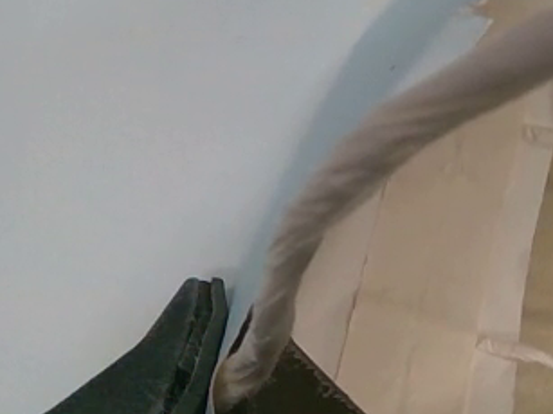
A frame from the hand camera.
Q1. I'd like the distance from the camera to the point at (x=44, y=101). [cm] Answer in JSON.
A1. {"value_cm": 28}

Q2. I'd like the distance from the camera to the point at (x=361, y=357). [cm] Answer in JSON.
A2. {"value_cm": 28}

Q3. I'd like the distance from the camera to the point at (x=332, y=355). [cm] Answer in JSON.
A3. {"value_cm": 28}

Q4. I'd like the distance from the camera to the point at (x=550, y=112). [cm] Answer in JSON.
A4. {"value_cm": 29}

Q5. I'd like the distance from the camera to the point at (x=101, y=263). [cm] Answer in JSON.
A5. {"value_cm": 28}

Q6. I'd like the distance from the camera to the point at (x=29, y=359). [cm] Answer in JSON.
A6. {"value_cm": 29}

